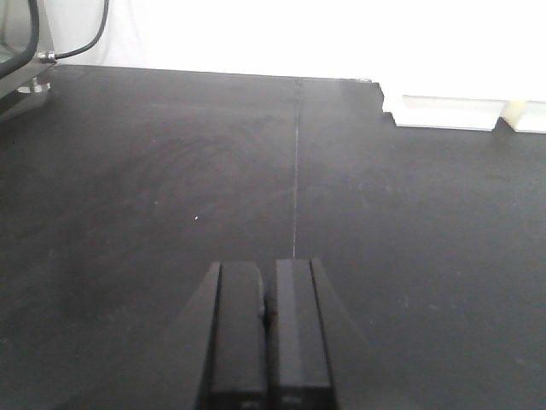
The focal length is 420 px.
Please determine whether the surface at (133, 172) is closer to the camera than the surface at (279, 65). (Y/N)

Y

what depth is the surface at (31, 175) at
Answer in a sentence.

The camera's distance to the surface at (31, 175) comes out to 44.9cm.

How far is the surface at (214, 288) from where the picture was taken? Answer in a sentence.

From where the picture was taken, the surface at (214, 288) is about 9.8cm away.

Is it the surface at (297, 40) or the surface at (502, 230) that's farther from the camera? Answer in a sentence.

Of the surface at (297, 40) and the surface at (502, 230), the more distant from the viewpoint is the surface at (297, 40).

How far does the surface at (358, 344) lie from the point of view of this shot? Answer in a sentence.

In camera coordinates, the surface at (358, 344) has a depth of 7.9cm.

